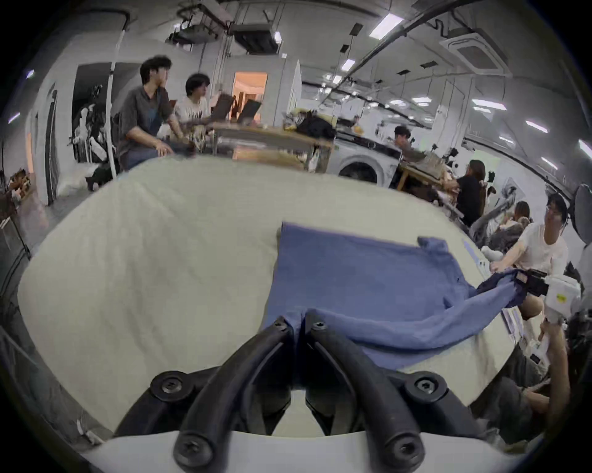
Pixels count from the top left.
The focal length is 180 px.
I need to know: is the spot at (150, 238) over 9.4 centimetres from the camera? yes
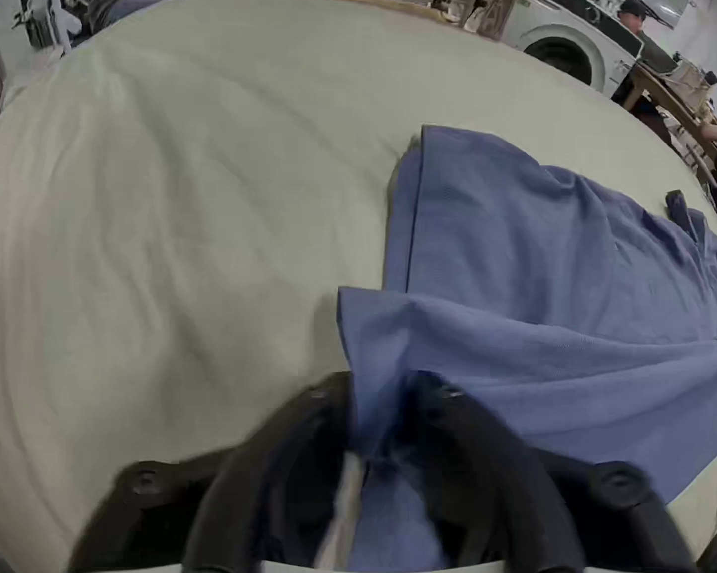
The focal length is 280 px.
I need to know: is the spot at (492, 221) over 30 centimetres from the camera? no
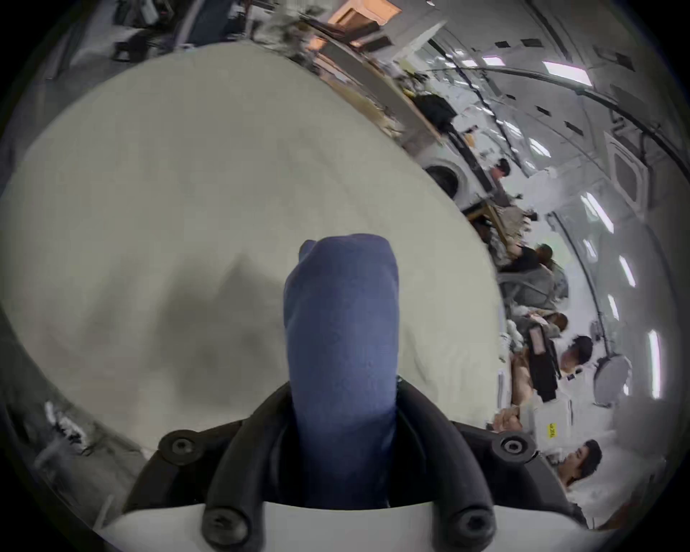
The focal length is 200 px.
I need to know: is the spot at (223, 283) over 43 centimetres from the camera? no
